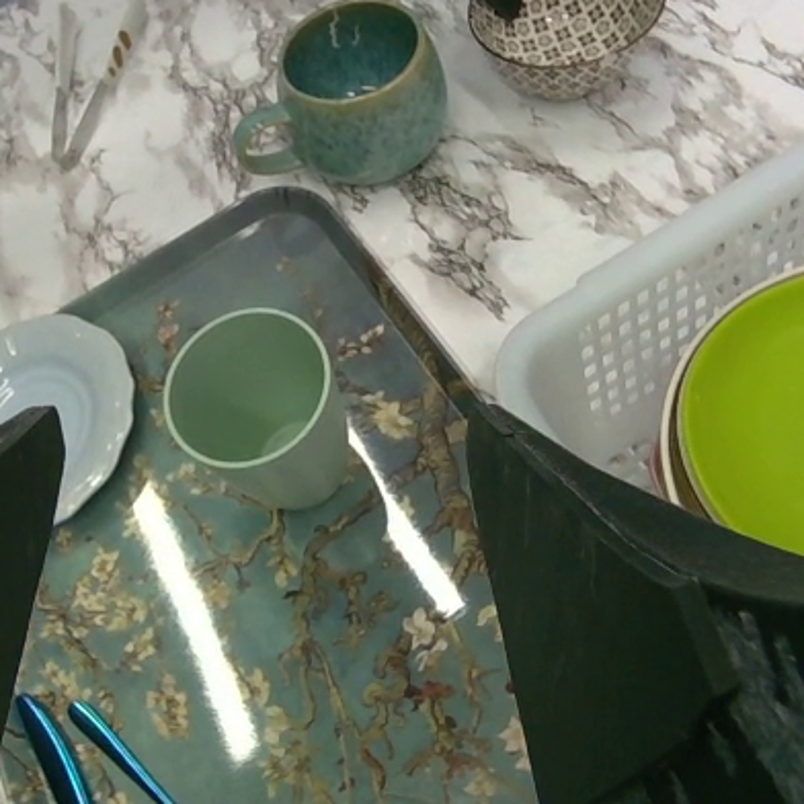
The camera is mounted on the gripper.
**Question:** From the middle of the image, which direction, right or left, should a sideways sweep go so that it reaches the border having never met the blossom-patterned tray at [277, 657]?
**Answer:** right

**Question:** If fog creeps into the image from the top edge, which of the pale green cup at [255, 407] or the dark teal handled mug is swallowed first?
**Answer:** the dark teal handled mug

